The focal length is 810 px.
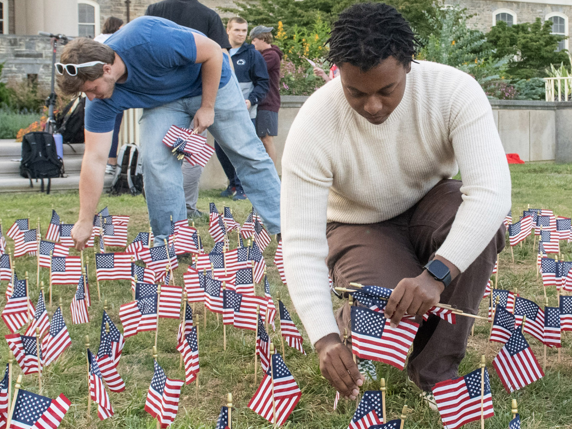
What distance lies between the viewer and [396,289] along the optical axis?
2.34 meters

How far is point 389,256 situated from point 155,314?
117cm

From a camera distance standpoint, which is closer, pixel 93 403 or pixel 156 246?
pixel 93 403

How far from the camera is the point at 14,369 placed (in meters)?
3.28

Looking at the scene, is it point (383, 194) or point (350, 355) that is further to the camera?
point (383, 194)

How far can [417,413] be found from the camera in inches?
109

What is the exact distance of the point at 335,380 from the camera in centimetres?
233

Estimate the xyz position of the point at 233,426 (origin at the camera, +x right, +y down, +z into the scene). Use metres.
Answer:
(-0.17, 0.70, 2.70)

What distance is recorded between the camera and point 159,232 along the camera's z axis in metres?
5.18

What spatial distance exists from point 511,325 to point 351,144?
38.7 inches

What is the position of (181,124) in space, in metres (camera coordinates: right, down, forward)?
(-0.65, -0.56, 5.04)

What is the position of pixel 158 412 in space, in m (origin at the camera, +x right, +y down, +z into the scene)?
(-0.39, 0.60, 2.49)

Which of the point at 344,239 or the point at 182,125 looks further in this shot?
the point at 182,125

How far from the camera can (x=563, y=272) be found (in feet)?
13.2

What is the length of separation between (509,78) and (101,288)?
13.2 metres

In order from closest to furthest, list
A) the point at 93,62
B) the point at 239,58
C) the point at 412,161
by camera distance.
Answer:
1. the point at 412,161
2. the point at 93,62
3. the point at 239,58

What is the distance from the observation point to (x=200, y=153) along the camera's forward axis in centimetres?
493

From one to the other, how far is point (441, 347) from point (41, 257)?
109 inches

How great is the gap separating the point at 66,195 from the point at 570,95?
993cm

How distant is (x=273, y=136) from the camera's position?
924cm

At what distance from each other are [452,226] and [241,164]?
2.66 m

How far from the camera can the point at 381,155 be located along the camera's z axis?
2718mm

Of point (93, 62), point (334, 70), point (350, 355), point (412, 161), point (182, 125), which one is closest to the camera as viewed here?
point (350, 355)
